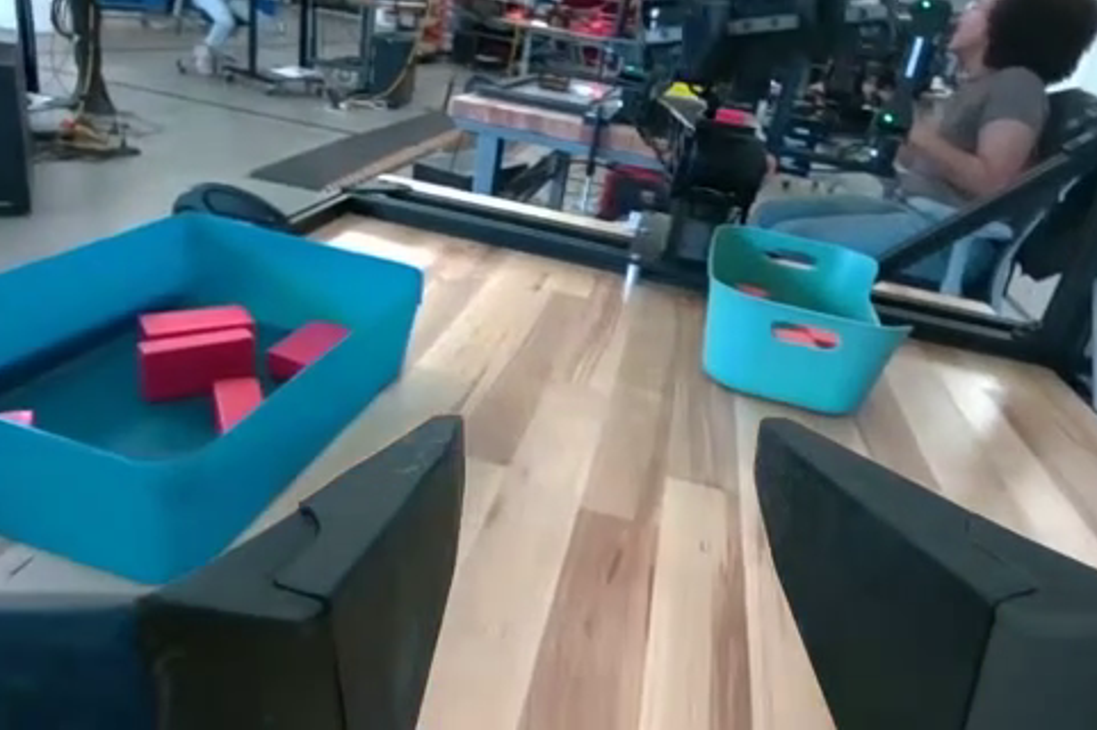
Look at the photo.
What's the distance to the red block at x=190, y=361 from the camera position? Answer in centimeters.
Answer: About 41.3 centimeters
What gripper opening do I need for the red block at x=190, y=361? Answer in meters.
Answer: About 0.033 meters
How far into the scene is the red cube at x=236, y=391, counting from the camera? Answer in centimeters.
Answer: About 40.4 centimeters
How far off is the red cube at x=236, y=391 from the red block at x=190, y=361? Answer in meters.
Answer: About 0.035 meters
